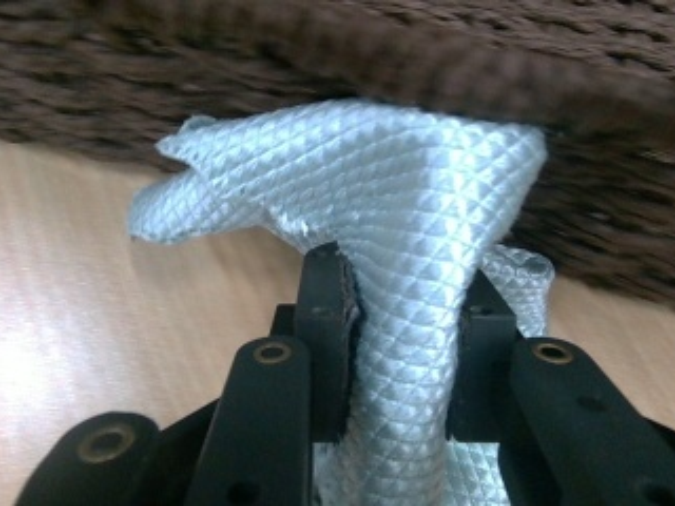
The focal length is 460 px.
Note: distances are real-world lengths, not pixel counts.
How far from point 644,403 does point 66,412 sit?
14.5 centimetres

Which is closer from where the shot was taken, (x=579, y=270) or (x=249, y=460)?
(x=249, y=460)

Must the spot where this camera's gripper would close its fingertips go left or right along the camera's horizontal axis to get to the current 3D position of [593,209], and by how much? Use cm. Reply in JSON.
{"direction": "right", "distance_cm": 4.0}

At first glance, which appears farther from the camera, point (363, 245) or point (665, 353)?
point (665, 353)

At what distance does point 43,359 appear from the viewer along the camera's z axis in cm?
11.5

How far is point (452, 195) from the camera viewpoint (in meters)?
0.067

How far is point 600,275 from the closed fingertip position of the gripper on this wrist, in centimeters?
5.7

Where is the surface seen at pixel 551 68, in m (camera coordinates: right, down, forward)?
(0.029, -0.025, 0.061)

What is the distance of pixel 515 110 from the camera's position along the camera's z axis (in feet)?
0.219

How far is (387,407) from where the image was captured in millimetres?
74

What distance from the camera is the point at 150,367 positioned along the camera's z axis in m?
0.115

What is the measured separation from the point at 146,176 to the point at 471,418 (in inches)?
4.19

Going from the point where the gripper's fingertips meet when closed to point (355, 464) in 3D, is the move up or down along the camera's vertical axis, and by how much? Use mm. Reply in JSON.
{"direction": "down", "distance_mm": 30}

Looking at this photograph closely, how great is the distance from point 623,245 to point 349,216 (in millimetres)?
63

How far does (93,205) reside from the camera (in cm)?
12.8

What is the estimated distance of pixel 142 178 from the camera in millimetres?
131

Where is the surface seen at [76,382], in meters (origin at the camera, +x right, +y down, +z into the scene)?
(-0.064, 0.032, 0.114)

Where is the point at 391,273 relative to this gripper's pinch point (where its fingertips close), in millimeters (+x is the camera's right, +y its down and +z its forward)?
(-2, -3, -39)

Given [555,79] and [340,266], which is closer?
[555,79]

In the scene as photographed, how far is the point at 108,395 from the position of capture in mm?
113

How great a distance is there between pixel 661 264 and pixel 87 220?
5.66 inches

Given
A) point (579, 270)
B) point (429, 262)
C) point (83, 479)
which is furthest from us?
point (579, 270)

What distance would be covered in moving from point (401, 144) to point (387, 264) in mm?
19

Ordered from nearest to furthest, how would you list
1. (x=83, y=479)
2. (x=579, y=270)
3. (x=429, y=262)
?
1. (x=83, y=479)
2. (x=429, y=262)
3. (x=579, y=270)

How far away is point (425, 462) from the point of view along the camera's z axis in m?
0.075

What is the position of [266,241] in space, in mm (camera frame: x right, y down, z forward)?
(-19, -3, 126)

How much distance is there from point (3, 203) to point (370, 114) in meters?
0.114
